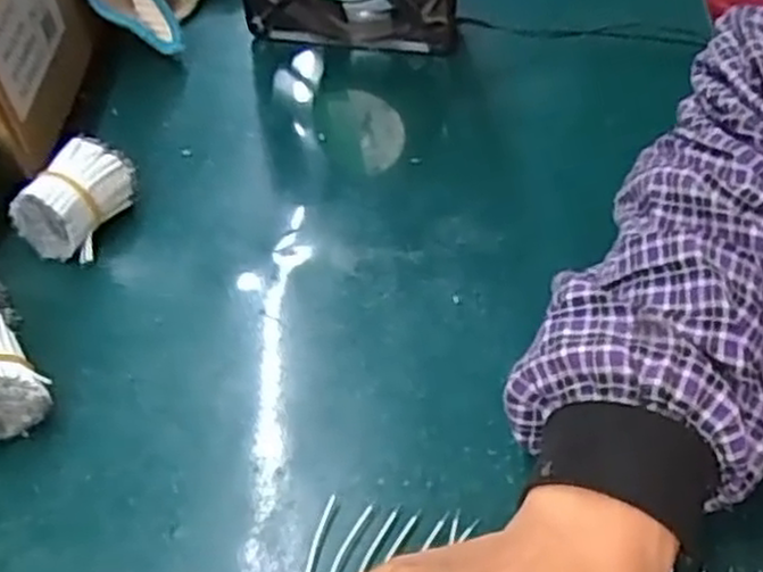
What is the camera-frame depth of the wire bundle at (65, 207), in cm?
38.7
